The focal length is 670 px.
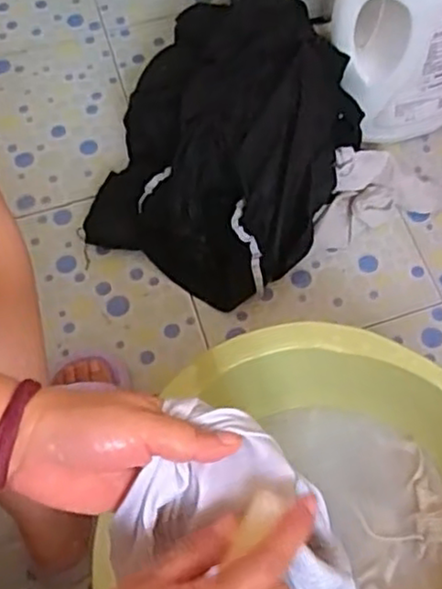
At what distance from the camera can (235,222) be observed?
801 mm

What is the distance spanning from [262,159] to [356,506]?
401 millimetres

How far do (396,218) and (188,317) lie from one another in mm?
305

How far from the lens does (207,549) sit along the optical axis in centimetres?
33.6

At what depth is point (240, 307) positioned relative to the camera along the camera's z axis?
32.72 inches

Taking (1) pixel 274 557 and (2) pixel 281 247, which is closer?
(1) pixel 274 557

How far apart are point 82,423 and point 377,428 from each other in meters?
0.419

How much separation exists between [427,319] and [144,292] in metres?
0.360

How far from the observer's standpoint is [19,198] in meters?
0.953

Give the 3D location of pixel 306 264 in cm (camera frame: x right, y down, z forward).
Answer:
(11.1, -3.7, 84.7)

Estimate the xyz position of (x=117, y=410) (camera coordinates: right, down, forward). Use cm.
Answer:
(-5.1, 5.9, 34.4)

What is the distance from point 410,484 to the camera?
0.656m

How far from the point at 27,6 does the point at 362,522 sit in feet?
3.117

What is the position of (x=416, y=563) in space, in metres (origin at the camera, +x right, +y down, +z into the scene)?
(0.193, 0.265, 0.628)

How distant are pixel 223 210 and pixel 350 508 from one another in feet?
1.249

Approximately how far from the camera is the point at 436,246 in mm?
850

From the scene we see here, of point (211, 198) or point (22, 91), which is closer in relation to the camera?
point (211, 198)

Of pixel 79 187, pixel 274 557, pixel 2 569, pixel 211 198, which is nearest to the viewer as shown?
pixel 274 557

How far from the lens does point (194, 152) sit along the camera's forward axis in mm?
804

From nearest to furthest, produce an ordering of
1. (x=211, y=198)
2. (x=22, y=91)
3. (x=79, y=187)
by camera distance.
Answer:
(x=211, y=198), (x=79, y=187), (x=22, y=91)

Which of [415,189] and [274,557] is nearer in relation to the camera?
[274,557]

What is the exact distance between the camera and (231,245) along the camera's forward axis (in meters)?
0.828

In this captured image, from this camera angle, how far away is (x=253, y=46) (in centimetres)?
76.9
